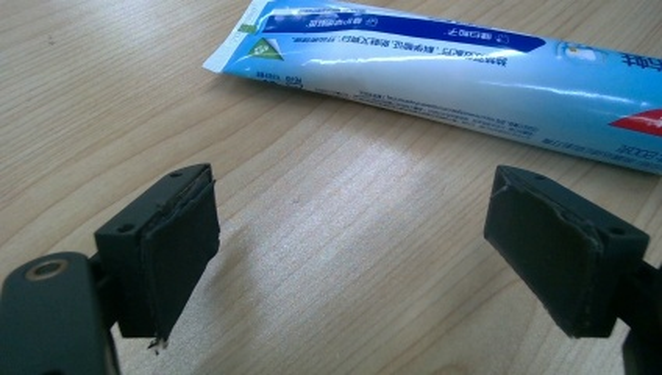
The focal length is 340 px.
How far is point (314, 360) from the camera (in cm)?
10.3
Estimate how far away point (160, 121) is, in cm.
13.8
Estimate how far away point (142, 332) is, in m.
0.070
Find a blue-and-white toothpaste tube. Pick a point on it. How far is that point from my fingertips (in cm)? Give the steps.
Where the fingertips would meet: at (361, 193), depth ≈ 11.2 cm
Blue-and-white toothpaste tube: at (559, 96), depth ≈ 11.4 cm
Forward = object depth - fingertip depth = 11.4 - 11.2 = 0.2 cm
Right of the fingertips ≈ 6.7 cm
Down from the fingertips ≈ -3.3 cm
Distance = sqrt(forward^2 + right^2 + down^2) = sqrt(0.2^2 + 6.7^2 + (-3.3)^2) = 7.5 cm
